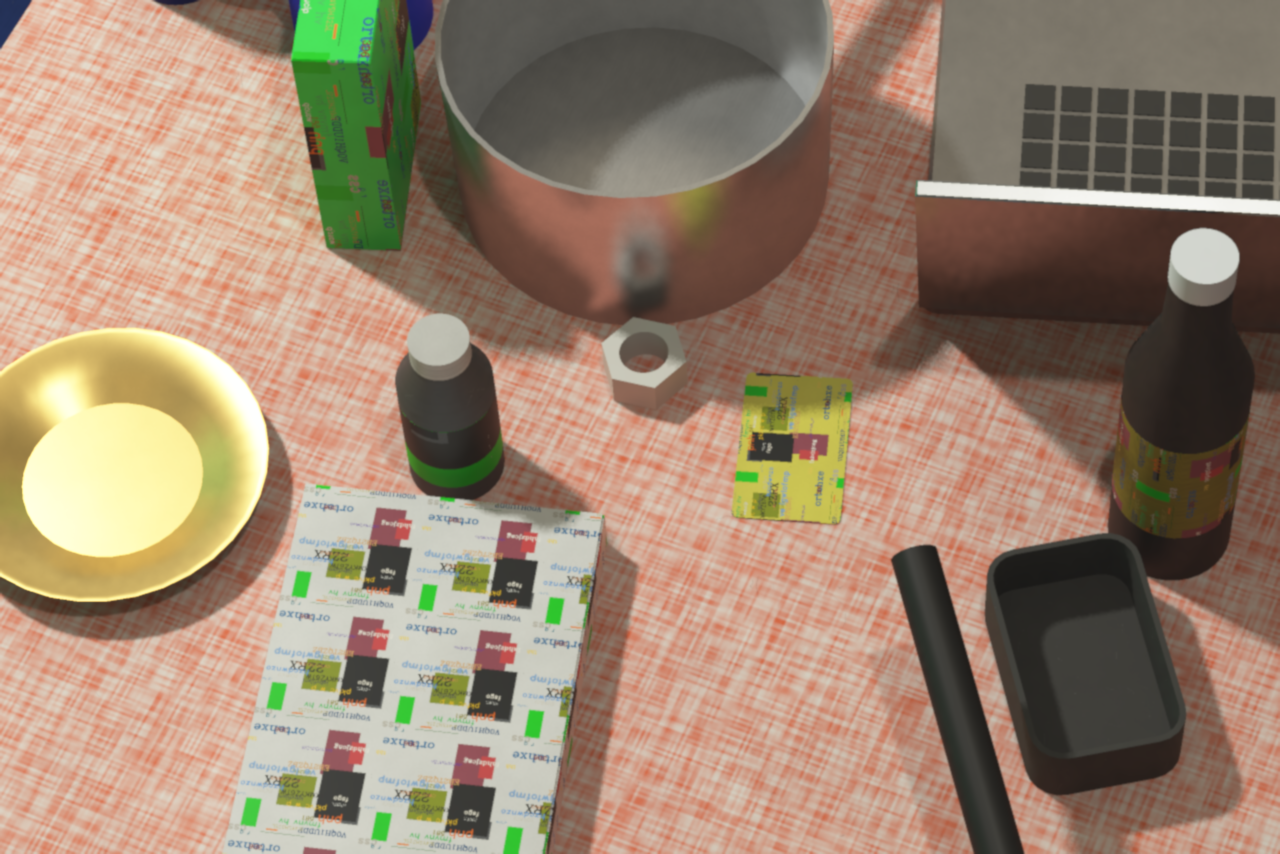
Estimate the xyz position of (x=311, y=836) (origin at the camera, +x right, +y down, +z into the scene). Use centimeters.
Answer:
(-15.3, 19.0, 183.8)

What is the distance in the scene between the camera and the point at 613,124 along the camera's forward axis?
2.084 metres

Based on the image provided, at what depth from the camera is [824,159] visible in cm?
201.6

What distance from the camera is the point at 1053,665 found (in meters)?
1.898

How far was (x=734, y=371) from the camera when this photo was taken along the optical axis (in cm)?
200.1

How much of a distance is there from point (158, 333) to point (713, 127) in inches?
12.32

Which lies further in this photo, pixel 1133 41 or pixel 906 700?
pixel 1133 41

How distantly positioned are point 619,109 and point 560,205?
16.4cm

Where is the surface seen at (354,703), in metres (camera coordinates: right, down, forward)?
(-0.135, 0.131, 1.875)

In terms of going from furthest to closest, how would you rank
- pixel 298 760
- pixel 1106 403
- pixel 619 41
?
1. pixel 619 41
2. pixel 1106 403
3. pixel 298 760

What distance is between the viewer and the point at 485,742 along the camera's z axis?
1861mm

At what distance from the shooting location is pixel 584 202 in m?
1.929

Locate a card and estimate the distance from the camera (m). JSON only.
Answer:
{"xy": [792, 448], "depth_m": 1.974}

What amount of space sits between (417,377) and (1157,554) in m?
0.366

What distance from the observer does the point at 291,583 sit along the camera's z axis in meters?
1.913

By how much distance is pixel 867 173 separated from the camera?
2065 millimetres

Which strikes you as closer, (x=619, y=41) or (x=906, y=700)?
(x=906, y=700)

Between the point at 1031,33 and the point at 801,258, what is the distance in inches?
7.22

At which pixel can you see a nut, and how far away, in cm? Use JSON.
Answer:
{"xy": [642, 343], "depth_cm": 200.1}
